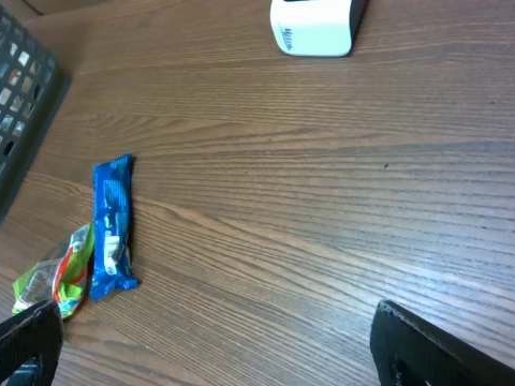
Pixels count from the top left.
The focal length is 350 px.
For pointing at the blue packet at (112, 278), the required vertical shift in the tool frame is down.
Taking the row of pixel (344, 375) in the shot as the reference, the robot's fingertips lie above it.
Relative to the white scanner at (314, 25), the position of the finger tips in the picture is lower.
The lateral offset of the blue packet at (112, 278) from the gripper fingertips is 12.1 cm left.
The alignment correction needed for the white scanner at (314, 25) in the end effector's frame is 10.3 cm right and 7.9 cm up.
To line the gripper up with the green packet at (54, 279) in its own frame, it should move 19.3 cm left and 19.6 cm down.
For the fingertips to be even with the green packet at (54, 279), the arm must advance 25.9 cm.
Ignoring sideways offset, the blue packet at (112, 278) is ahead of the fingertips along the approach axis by 25.4 cm.
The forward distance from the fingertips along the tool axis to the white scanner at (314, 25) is 33.3 cm.
